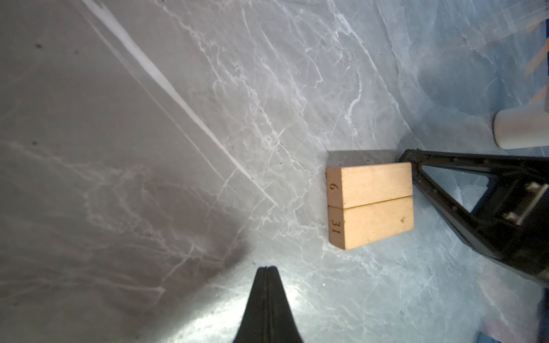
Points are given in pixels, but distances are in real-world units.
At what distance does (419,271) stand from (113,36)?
0.273 m

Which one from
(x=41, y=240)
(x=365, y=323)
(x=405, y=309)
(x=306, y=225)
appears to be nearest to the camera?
(x=41, y=240)

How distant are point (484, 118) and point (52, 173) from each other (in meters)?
0.407

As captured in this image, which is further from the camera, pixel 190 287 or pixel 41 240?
pixel 190 287

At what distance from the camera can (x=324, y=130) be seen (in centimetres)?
13.5

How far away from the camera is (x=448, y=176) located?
0.205m

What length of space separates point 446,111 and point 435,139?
0.128ft

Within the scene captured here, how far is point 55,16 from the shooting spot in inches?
3.05

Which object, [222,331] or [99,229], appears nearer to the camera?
[99,229]

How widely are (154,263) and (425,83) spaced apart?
0.262 m

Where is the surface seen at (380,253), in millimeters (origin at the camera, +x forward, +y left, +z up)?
(157, -92, -66)

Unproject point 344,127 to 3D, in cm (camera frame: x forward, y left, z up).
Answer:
(14.3, -5.7, 2.8)

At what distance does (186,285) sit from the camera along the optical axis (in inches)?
3.78

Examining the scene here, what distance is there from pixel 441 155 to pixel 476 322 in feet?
0.736

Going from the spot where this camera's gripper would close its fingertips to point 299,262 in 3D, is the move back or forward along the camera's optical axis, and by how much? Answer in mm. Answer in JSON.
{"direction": "forward", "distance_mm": 30}

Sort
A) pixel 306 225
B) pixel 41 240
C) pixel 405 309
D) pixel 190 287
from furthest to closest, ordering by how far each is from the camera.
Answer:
1. pixel 405 309
2. pixel 306 225
3. pixel 190 287
4. pixel 41 240

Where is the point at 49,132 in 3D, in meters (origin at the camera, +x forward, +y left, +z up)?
(0.076, 0.087, 0.013)

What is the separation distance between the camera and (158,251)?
9.1 centimetres

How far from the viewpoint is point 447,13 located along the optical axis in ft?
0.695

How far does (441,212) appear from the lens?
0.492 ft

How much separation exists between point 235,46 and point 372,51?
0.386ft

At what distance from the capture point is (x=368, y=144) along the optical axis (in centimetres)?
15.4

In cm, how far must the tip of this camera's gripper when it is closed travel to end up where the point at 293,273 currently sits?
3.5

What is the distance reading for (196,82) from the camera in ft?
0.328

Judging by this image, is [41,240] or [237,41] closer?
[41,240]

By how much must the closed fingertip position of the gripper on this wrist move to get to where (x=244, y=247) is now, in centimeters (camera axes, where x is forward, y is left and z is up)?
(1.5, 1.2, 0.9)

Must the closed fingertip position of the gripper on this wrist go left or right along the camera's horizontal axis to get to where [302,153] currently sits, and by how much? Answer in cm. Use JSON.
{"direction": "right", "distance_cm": 2.4}
